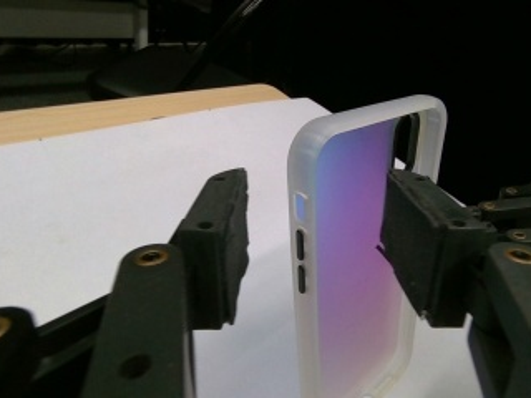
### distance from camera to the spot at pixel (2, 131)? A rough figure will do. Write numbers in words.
forty centimetres

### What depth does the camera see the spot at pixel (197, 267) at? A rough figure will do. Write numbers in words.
eight centimetres

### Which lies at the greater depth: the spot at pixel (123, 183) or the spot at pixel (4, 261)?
the spot at pixel (123, 183)

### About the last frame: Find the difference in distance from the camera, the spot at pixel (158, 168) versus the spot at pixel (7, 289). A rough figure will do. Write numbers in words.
thirteen centimetres

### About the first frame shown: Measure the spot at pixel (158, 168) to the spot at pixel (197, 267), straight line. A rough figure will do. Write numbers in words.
thirty-two centimetres

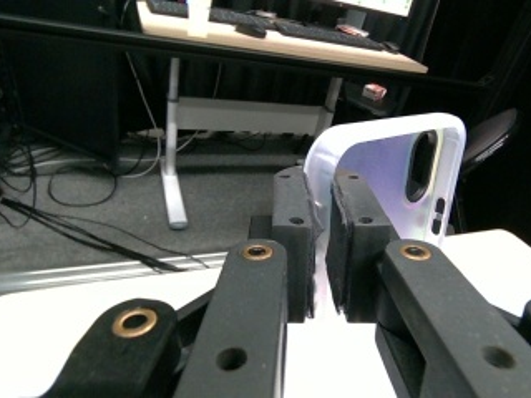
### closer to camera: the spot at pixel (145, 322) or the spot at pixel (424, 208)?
the spot at pixel (145, 322)

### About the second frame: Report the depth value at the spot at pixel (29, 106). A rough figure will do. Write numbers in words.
one hundred fifty-seven centimetres

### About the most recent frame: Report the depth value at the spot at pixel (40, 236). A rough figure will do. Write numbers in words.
one hundred thirty-three centimetres

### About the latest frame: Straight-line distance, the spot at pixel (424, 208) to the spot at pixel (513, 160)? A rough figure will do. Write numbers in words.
one hundred forty centimetres

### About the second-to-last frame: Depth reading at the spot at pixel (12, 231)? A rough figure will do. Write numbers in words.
twenty-nine centimetres

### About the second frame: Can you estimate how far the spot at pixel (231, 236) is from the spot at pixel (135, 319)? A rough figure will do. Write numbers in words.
one hundred forty-three centimetres

